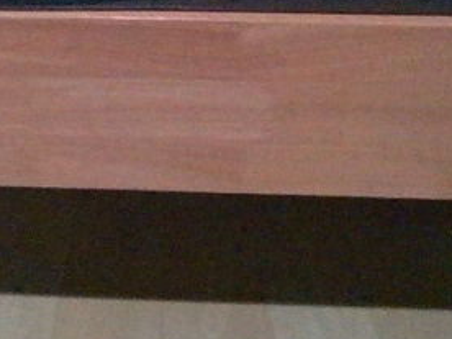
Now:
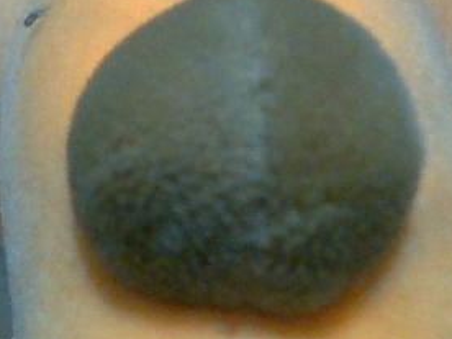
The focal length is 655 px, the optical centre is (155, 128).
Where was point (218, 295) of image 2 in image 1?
moved
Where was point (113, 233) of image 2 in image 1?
moved
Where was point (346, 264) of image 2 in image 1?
moved
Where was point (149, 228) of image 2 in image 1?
moved
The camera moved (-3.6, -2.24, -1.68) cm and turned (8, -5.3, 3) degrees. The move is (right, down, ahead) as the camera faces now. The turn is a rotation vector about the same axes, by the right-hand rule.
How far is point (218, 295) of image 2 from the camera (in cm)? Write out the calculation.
Same point in image 1: it moved, so can't triangulate
Depth by eye ≈ 5.0 cm
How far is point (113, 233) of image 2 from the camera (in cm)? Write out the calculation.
Same point in image 1: it moved, so can't triangulate
Depth by eye ≈ 5.1 cm
